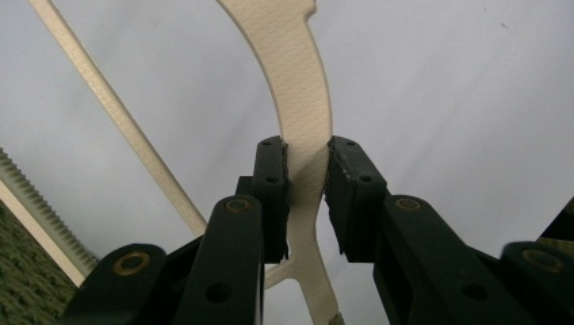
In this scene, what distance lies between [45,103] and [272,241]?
0.280m

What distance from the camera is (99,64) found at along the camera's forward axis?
0.246 meters

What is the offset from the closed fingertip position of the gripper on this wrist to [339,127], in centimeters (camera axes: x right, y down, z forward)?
(3.7, -2.3, 12.7)

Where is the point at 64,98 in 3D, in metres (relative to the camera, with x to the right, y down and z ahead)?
(-0.192, -0.056, 0.251)

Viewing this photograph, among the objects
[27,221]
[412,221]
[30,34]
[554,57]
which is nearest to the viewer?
[412,221]

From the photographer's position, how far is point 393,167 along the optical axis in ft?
0.766

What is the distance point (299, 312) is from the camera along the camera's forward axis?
0.251 m

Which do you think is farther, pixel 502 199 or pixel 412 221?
pixel 502 199

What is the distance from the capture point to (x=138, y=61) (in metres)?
0.243

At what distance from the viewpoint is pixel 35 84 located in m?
0.252

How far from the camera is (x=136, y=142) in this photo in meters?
0.108

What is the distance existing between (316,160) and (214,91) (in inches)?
6.83

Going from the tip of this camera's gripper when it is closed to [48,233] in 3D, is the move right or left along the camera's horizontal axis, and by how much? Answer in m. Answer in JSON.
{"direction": "left", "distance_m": 0.090}

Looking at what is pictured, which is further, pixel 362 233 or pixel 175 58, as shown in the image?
pixel 175 58

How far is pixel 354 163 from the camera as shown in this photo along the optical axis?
82 millimetres

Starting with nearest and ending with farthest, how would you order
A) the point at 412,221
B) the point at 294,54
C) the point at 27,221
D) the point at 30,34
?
the point at 412,221 → the point at 294,54 → the point at 27,221 → the point at 30,34

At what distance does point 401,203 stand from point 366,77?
18.0 centimetres

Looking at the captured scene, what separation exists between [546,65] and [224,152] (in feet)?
0.838

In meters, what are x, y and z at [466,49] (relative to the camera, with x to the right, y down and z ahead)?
(0.136, -0.086, 0.222)

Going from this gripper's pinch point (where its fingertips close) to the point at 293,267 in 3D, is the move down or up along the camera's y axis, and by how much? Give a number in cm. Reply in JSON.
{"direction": "down", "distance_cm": 4.2}

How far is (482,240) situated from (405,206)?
0.214 m

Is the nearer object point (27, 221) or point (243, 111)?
point (27, 221)

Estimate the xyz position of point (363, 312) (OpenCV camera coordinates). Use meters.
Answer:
(0.064, 0.125, 0.245)

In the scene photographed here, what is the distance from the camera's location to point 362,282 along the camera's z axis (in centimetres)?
24.3

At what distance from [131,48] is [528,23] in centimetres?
31.0

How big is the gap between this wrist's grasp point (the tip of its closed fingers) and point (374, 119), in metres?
0.142

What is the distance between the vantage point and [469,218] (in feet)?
0.762
